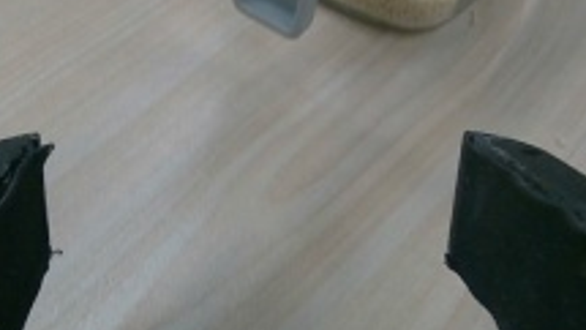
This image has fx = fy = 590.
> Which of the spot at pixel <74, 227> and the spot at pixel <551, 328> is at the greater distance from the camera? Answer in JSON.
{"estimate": "spot at pixel <74, 227>"}
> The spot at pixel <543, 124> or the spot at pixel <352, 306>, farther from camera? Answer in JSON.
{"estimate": "spot at pixel <543, 124>"}
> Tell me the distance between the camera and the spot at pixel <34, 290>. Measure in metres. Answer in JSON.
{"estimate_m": 0.088}
